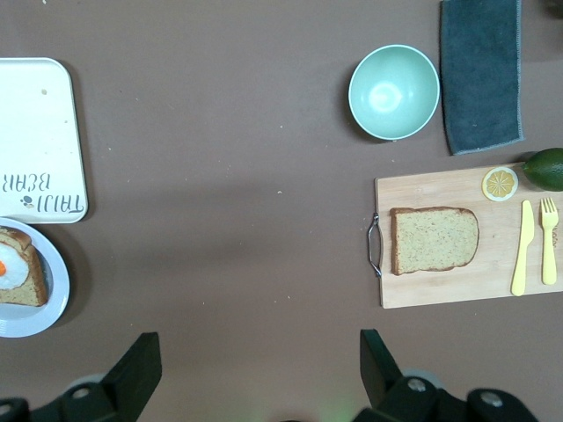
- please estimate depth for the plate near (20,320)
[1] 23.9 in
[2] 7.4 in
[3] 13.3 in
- 1
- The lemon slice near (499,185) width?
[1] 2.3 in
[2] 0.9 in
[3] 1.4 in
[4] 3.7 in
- 1
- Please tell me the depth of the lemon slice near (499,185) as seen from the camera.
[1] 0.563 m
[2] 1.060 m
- 1
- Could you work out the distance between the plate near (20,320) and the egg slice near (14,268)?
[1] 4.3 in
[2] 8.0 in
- 1
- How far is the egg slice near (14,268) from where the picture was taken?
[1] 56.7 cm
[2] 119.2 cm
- 1
